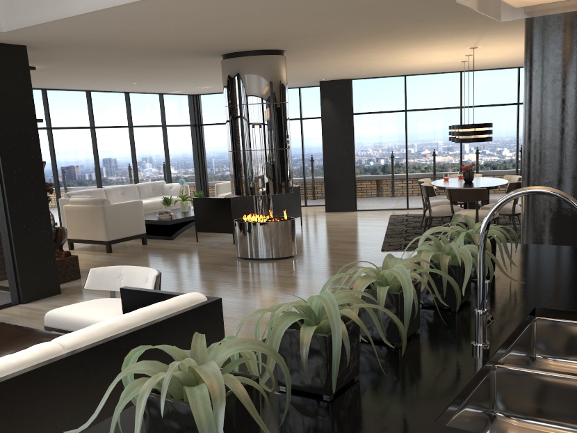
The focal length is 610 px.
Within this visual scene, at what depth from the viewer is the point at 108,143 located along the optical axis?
12.8 m

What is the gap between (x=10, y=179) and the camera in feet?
21.8

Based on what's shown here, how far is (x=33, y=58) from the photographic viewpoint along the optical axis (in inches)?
305

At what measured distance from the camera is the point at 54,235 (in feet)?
25.7

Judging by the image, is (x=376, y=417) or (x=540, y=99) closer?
(x=376, y=417)

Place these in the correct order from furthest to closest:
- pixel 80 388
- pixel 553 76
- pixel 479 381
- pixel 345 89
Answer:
pixel 345 89, pixel 553 76, pixel 80 388, pixel 479 381

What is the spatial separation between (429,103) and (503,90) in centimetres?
144

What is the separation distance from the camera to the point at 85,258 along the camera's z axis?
30.8ft

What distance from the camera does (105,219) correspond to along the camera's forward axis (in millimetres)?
9659

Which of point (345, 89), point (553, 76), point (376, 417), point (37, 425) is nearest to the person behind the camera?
point (376, 417)

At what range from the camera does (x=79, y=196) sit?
37.6ft

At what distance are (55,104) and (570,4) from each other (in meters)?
10.9

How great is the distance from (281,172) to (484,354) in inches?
269

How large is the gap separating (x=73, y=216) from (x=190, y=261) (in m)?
2.59

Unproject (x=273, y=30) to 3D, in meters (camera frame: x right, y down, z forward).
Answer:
(-0.15, -1.94, 6.64)

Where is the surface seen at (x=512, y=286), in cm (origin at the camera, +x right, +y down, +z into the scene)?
(80, 25, 216)

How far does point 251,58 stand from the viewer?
8.05 metres

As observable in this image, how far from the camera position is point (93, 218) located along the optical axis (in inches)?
385

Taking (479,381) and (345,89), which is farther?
(345,89)

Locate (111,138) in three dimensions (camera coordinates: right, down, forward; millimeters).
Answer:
(-3628, -1590, 12882)

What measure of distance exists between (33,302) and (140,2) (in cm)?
357

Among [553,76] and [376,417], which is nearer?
[376,417]

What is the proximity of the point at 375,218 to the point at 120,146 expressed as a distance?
18.1 ft
